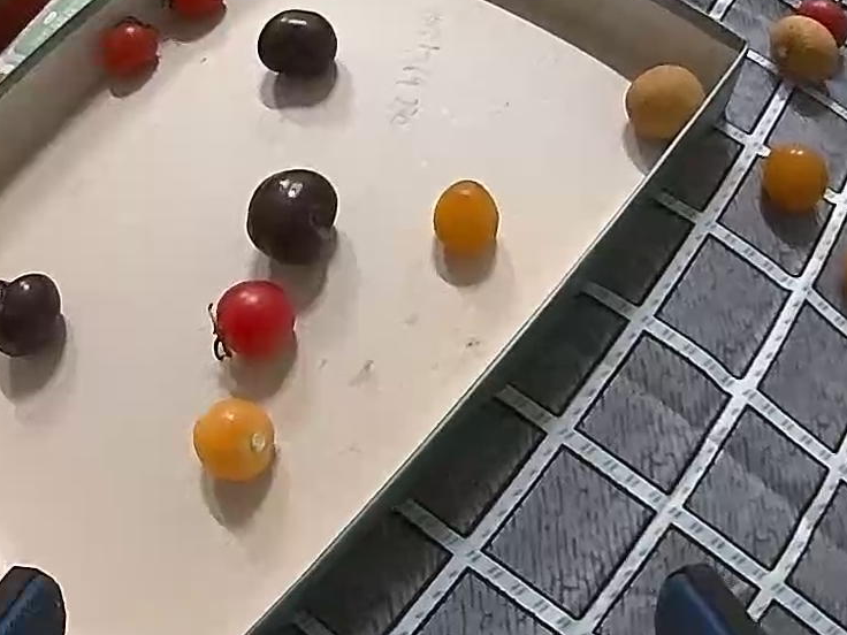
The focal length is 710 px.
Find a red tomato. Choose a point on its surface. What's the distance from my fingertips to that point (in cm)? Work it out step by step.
Where the fingertips would meet: pixel (363, 568), depth: about 12.9 cm
Red tomato: pixel (250, 316), depth: about 19.5 cm
Forward = object depth - fingertip depth = 19.5 - 12.9 = 6.6 cm
Right of the fingertips: about -3.1 cm
Down from the fingertips: about -5.2 cm
Total distance = sqrt(forward^2 + right^2 + down^2) = sqrt(6.6^2 + (-3.1)^2 + (-5.2)^2) = 9.0 cm
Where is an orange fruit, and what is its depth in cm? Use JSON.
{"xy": [793, 176], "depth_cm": 18.9}
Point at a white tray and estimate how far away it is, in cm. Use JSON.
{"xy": [487, 46], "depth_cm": 23.6}
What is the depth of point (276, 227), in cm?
20.1
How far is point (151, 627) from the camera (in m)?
0.19
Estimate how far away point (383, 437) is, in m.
0.20
